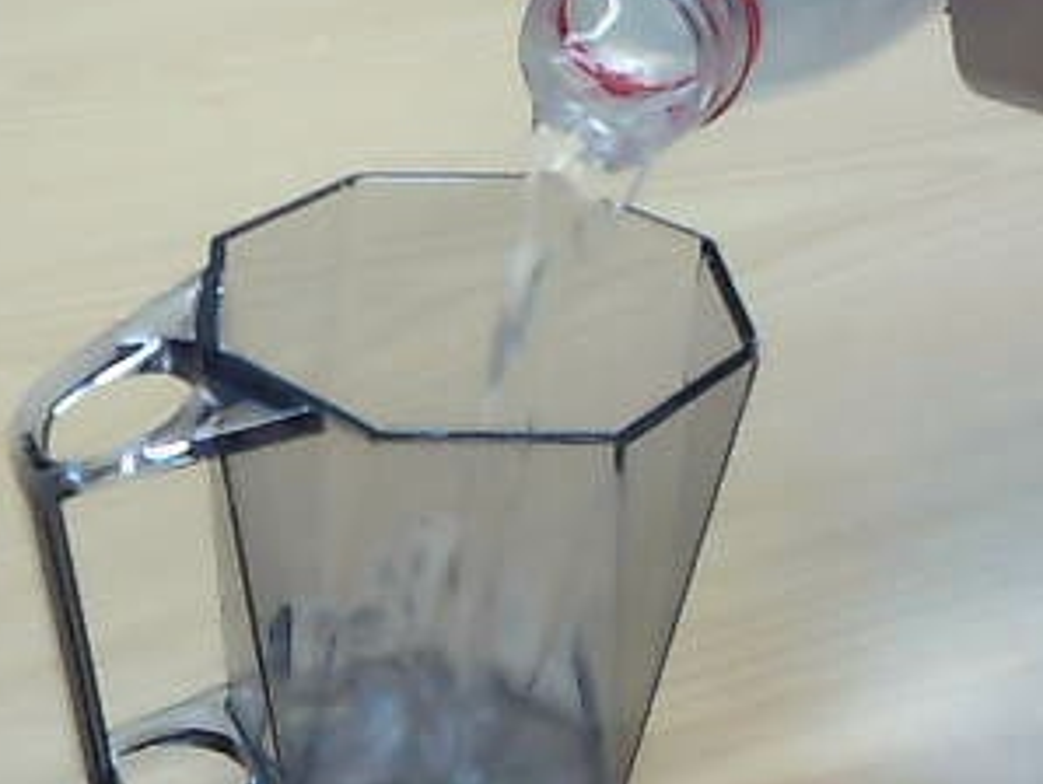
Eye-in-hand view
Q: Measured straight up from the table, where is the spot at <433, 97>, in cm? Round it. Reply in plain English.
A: Measured up from the table, the spot at <433, 97> is at 0 cm.
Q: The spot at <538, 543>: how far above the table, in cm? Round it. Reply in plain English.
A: The spot at <538, 543> is 8 cm above the table.
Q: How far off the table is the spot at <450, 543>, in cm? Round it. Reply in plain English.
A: Measured up from the table, the spot at <450, 543> is at 8 cm.
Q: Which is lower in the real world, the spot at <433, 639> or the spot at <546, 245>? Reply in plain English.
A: The one that's lower is the spot at <433, 639>.
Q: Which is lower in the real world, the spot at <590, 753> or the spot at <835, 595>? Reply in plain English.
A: Of the spot at <590, 753> and the spot at <835, 595>, the spot at <835, 595> is lower.
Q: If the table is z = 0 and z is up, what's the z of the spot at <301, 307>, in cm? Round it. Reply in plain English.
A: Relative to the table, the height of the spot at <301, 307> is 9 cm.
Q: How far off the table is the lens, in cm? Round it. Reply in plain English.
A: The camera is 22 cm above the table.
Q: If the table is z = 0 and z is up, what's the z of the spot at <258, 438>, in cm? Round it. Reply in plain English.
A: The spot at <258, 438> is 10 cm above the table.
